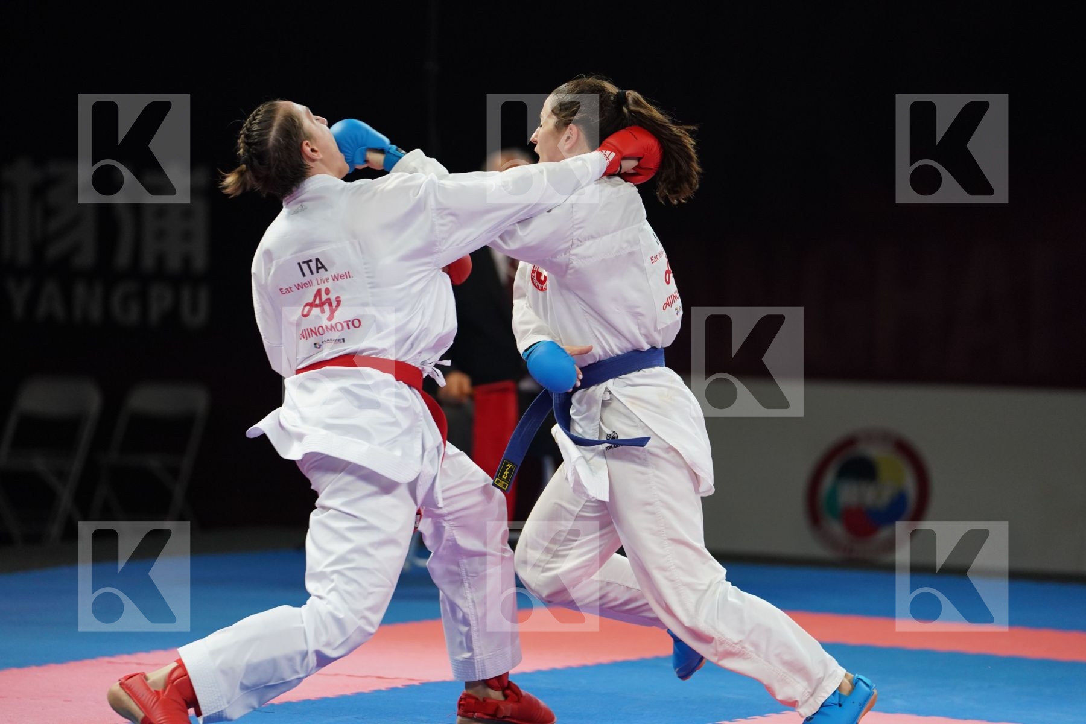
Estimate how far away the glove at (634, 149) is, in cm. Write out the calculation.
Opposite edges: (598, 149), (662, 149)
Actual size ≈ 14.2 cm
Size in pixels = 662 - 598 = 64 px
Focal length ≈ 6020 px
Distance from the camera = focal length * actual size / size in pixels = 6020 * 14.2 / 64 = 1335.7 cm
